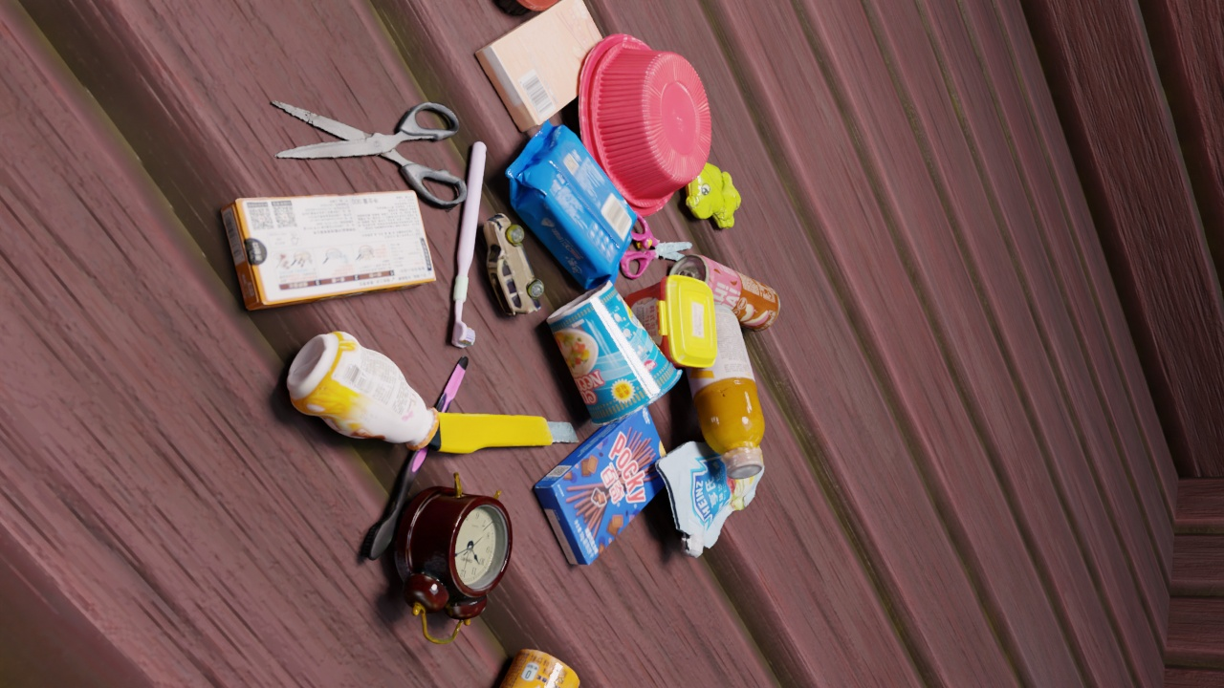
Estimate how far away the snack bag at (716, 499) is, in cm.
92.7
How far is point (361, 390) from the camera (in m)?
0.601
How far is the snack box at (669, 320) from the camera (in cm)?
89.1
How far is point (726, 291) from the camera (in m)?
0.972
